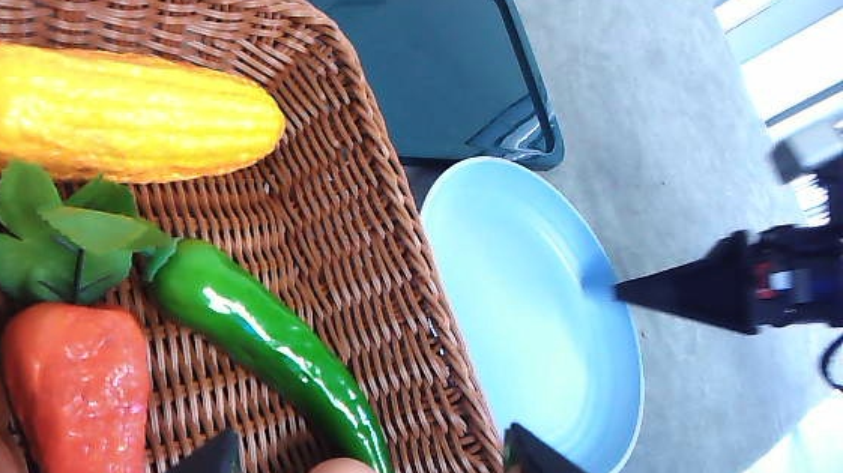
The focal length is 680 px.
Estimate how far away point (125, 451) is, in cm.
21.0
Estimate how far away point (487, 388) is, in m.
0.387
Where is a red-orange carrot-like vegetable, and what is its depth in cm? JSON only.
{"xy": [77, 394], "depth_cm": 20.3}
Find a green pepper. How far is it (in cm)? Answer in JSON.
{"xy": [272, 347], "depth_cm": 25.9}
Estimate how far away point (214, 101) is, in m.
0.263
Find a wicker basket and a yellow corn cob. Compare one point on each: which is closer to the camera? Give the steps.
Wicker basket: at (332, 207), depth ~ 31.2 cm
Yellow corn cob: at (108, 110), depth ~ 22.9 cm
Depths: 22.9 < 31.2
Closer: yellow corn cob
